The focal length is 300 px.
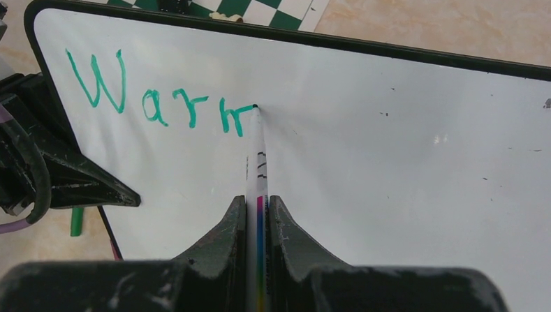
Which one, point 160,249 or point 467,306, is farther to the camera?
point 160,249

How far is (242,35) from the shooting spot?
157 mm

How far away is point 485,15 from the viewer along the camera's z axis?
1.276ft

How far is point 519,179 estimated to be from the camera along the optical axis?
18.3cm

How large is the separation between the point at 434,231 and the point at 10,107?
12.44 inches

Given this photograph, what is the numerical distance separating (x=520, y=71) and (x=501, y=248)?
0.13 meters

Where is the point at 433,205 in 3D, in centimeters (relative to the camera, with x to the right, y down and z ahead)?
(10.9, 3.4, 20.8)

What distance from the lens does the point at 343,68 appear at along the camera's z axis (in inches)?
6.53

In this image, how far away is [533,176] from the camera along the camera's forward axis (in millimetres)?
180

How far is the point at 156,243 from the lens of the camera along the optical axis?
295 mm

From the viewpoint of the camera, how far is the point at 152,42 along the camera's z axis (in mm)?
170

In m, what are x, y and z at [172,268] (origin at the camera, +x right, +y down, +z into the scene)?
(-0.012, 0.013, 0.033)

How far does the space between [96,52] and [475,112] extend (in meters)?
0.22

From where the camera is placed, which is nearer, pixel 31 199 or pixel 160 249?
pixel 31 199

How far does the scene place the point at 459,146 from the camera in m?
0.18

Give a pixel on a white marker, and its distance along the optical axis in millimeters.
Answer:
(258, 158), 153 millimeters

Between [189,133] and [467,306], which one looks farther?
[189,133]

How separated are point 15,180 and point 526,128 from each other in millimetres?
355
